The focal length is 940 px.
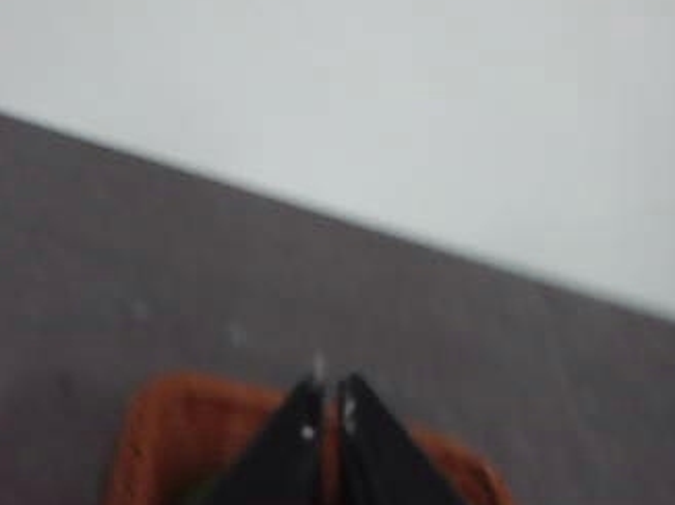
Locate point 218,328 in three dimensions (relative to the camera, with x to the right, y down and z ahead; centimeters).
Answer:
(-7.8, 4.9, 62.0)

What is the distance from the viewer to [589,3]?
70.6cm

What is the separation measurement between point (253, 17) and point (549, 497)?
39.9 cm

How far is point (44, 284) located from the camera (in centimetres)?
59.2

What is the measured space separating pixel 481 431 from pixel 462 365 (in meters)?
0.068

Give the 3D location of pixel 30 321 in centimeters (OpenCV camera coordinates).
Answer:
(-18.1, 4.0, 56.0)

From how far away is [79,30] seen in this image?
0.706 metres

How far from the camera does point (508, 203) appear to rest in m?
0.804

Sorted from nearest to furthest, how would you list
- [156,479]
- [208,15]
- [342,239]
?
[156,479]
[208,15]
[342,239]

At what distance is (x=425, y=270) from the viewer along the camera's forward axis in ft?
2.593

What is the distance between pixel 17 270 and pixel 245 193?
233 millimetres

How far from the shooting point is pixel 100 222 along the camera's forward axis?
2.196 feet

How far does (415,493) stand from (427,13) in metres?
0.648

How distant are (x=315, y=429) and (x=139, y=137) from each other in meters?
0.675

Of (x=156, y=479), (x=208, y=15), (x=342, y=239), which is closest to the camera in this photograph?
(x=156, y=479)

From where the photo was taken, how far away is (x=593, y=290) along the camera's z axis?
86.4 centimetres

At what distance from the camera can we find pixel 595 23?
2.347 ft

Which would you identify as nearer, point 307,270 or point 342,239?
point 307,270

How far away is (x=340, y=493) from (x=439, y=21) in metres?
0.639

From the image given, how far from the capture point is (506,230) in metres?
0.820

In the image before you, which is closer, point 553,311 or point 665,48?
point 665,48

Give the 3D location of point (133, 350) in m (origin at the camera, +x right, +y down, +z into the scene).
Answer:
(-0.123, 0.059, 0.573)
